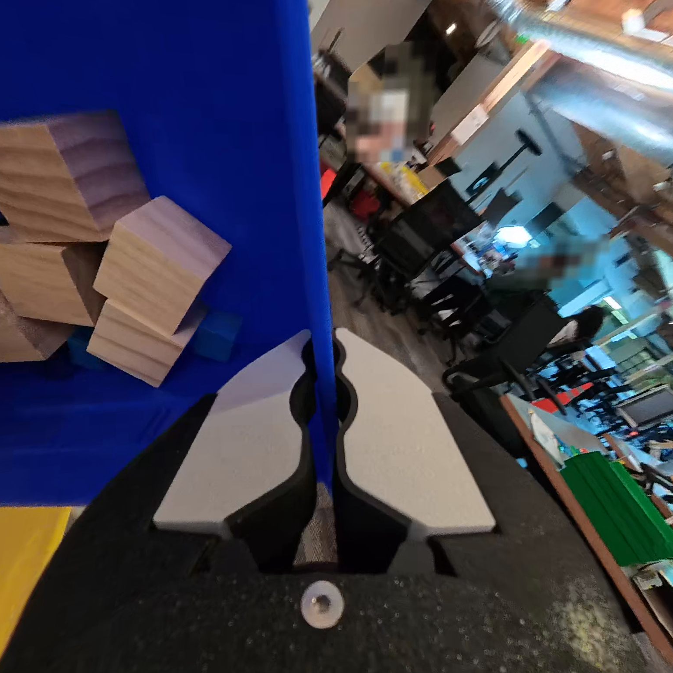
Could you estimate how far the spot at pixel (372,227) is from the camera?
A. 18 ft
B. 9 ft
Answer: B.
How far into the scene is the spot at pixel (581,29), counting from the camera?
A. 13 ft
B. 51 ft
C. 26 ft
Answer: A.
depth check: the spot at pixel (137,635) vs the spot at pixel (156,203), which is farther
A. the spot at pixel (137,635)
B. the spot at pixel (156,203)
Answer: B.
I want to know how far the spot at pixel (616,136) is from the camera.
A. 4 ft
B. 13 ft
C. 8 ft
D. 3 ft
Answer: B.
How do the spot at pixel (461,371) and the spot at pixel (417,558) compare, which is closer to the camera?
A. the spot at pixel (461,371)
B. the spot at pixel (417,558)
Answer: B.
